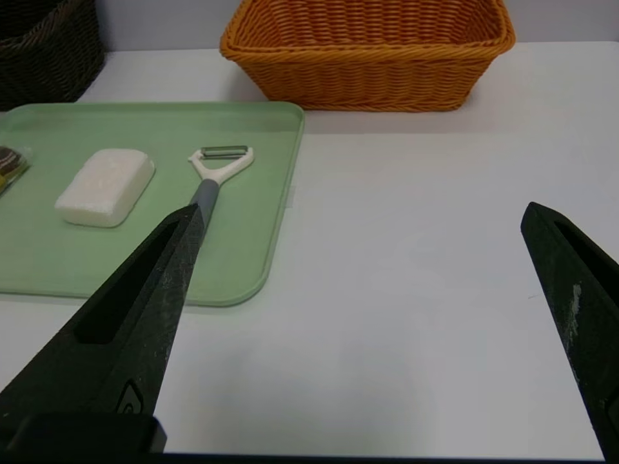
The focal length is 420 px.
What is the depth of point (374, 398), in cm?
26.7
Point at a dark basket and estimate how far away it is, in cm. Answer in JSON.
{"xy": [4, 53], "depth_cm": 44.8}
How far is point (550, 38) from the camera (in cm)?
54.2
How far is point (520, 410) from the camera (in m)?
0.255
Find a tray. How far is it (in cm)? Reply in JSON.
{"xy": [22, 253], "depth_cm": 36.9}
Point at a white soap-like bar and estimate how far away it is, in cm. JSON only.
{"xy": [97, 202], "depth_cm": 36.5}
